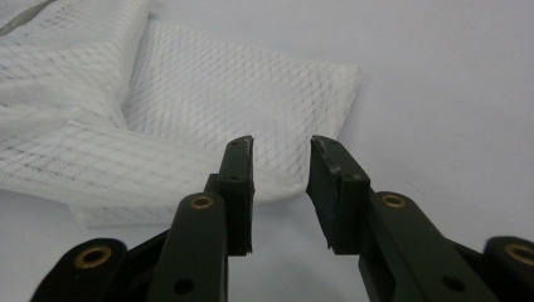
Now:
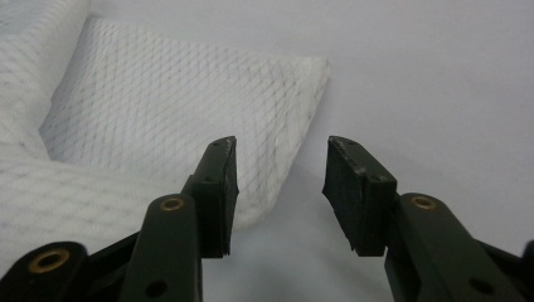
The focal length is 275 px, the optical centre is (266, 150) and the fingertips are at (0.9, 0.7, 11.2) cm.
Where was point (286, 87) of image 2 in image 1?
[323, 89]
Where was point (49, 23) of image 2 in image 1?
[124, 25]
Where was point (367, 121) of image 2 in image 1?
[392, 121]
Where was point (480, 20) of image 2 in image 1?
[491, 41]
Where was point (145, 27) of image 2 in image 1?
[195, 30]
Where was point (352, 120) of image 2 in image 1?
[378, 120]
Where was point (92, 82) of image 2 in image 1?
[150, 76]
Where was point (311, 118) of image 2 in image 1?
[346, 114]
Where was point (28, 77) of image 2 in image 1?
[112, 67]
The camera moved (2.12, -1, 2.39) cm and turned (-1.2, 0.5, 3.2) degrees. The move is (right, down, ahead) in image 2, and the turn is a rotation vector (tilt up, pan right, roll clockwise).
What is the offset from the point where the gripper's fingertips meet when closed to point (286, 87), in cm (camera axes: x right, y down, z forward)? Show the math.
Same point in image 1: (323, 89)
Lens distortion: small
Without the rotation = (323, 89) rotated by (1.2, -0.5, -3.2) degrees = (317, 80)
Disparity in x = 317 − 286 = 31 px
Pixels from centre = 317 − 266 = 51 px
Depth = (focal length × move right − pixels from centre × move ahead) / disparity = (275 × 2.12 − 51 × 2.39) / 31 = (583 − 121.89) / 31 = 461.11 / 31 = 14.9 cm
Right of the camera = (x − centre x) × depth / focal length = (286 − 266) × 14.9 / 275 = 1.1 cm
Down from the camera = (y − centre y) × depth / focal length = (87 − 150) × 14.9 / 275 = -3.4 cm
From the fingertips = (right, down, depth) − fingertips = (1.1, -3.4, 14.9) − (0.9, 0.7, 11.2) = (0.2, -4.1, 3.7) cm
Is that point where the fingertips would close? no
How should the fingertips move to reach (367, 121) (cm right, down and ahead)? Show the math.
Same point in image 1: (392, 121)
Lens distortion: small
Without the rotation = (392, 121) rotated by (1.2, -0.5, -3.2) degrees = (387, 108)
Disparity in x = 387 − 367 = 20 px
Pixels from centre = 387 − 266 = 121 px
Depth = (focal length × move right − pixels from centre × move ahead) / disparity = (275 × 2.12 − 121 × 2.39) / 20 = (583 − 289.19) / 20 = 293.81 / 20 = 14.7 cm
Right of the camera = (x − centre x) × depth / focal length = (367 − 266) × 14.7 / 275 = 5.4 cm
Down from the camera = (y − centre y) × depth / focal length = (121 − 150) × 14.7 / 275 = -1.6 cm
From the fingertips = (right, down, depth) − fingertips = (5.4, -1.6, 14.7) − (0.9, 0.7, 11.2) = (4.5, -2.3, 3.5) cm
Is that point where the fingertips would close? no
